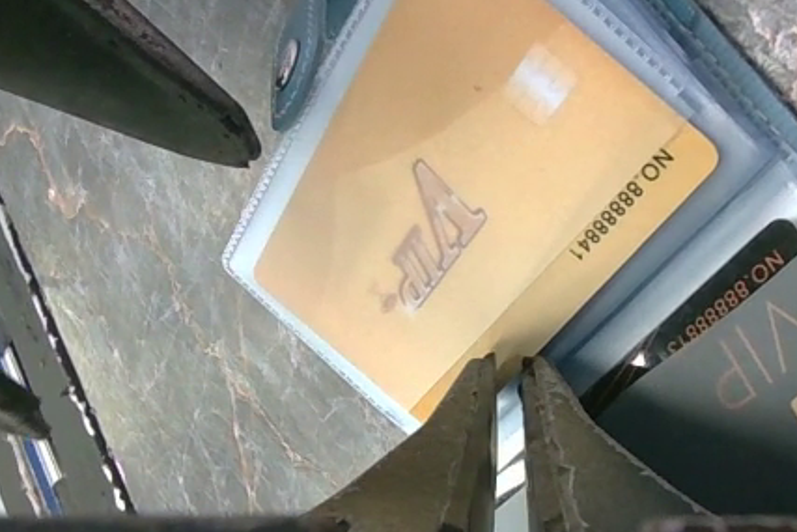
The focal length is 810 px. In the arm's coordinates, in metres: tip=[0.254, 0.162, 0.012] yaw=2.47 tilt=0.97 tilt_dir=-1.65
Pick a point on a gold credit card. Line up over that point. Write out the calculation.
Gold credit card: at (491, 131)
Where the gripper would land: (510, 373)
Error right in the image ≈ 0.005 m (measured parallel to the ground, though from here the point appears left of the landing spot)
Error up in the image ≈ 0.044 m
Image right, in the arm's axes = (cos(yaw), sin(yaw)) = (cos(2.47), sin(2.47)) = (-0.783, 0.622)
Image up, in the arm's axes = (-sin(yaw), cos(yaw)) = (-0.622, -0.783)
Move = error right × image right + error up × image up = 0.005 × (-0.783, 0.622) + 0.044 × (-0.622, -0.783) = (-0.031, -0.031) m
New position = tip + move = (0.254, 0.162) + (-0.031, -0.031) = (0.223, 0.131) m
Distance to move = √((-0.031)² + (-0.031)²) = 0.044 m
Already lined up (within 0.02 m)? 0.044 ≥ 0.02, so no
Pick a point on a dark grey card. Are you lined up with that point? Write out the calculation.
Dark grey card: at (777, 419)
Where the gripper would land: (510, 373)
Error right in the image ≈ 0.051 m
Error up in the image ≈ 0.001 m
Image right, in the arm's axes = (cos(yaw), sin(yaw)) = (cos(2.47), sin(2.47)) = (-0.783, 0.622)
Image up, in the arm's axes = (-sin(yaw), cos(yaw)) = (-0.622, -0.783)
Move = error right × image right + error up × image up = 0.051 × (-0.783, 0.622) + 0.001 × (-0.622, -0.783) = (-0.041, 0.031) m
New position = tip + move = (0.254, 0.162) + (-0.041, 0.031) = (0.213, 0.193) m
Distance to move = √((-0.041)² + 0.031²) = 0.051 m
Lined up (within 0.02 m)? 0.051 ≥ 0.02, so no
